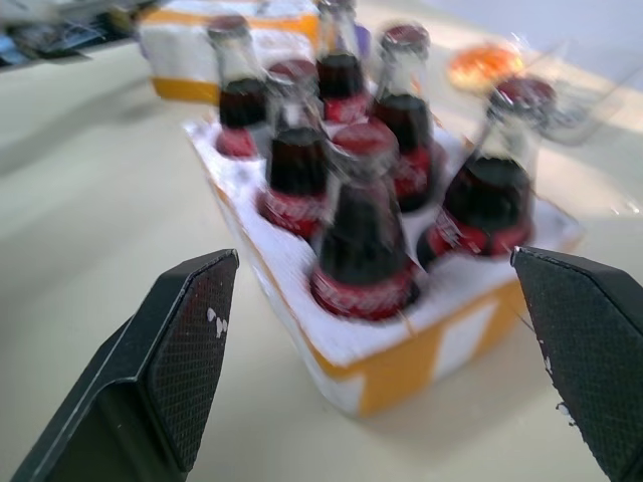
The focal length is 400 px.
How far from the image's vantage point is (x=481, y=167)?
20.2 cm

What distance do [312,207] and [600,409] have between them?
187mm

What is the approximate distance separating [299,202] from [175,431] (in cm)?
18.3

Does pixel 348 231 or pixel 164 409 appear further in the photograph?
pixel 348 231

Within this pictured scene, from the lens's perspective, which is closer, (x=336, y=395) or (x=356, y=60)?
(x=336, y=395)

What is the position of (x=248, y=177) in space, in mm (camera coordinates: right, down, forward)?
(-49, -45, 282)

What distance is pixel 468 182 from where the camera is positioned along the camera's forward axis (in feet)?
0.679

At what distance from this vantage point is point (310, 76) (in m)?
0.204

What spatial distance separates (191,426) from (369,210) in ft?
0.390

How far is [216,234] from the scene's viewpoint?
373 mm

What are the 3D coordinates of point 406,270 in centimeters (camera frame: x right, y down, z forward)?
(4.3, 1.5, 19.6)

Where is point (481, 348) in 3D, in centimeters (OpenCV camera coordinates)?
(10.7, 7.1, 25.8)

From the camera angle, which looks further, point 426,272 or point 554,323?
point 426,272

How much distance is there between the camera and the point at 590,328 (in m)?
0.072

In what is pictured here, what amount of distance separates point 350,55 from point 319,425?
266mm

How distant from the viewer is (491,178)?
0.653 feet

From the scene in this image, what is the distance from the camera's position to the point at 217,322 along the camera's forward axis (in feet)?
0.281

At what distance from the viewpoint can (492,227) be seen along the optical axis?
0.208 metres

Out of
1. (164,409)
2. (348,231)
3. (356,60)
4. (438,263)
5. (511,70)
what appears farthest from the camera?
(511,70)

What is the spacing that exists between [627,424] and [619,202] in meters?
0.376

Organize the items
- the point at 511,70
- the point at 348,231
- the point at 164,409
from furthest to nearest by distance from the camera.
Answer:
the point at 511,70
the point at 348,231
the point at 164,409

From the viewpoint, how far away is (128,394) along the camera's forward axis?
0.057 m
